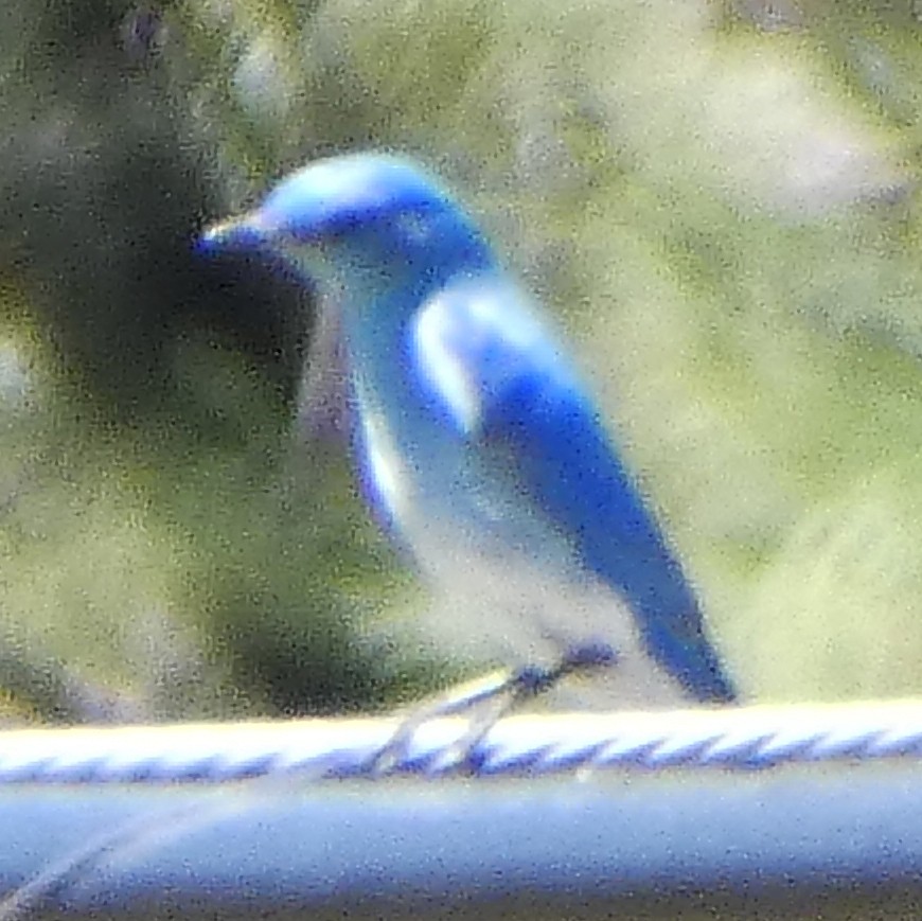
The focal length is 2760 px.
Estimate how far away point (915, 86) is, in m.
0.730
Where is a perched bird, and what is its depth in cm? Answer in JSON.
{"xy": [484, 432], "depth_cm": 54.1}
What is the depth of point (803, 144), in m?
0.727
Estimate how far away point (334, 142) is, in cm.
71.8
